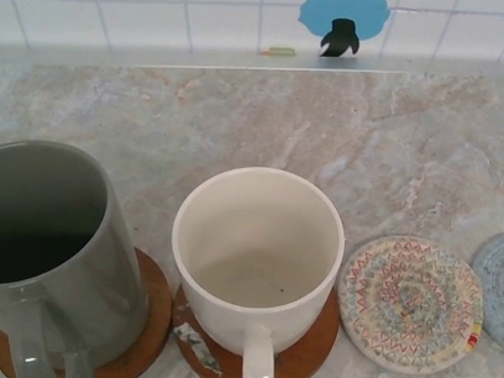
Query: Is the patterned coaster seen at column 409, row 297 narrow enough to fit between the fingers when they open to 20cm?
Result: yep
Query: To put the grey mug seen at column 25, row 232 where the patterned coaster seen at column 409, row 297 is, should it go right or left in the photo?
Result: right
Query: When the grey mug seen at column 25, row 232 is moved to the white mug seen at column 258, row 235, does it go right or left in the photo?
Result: right
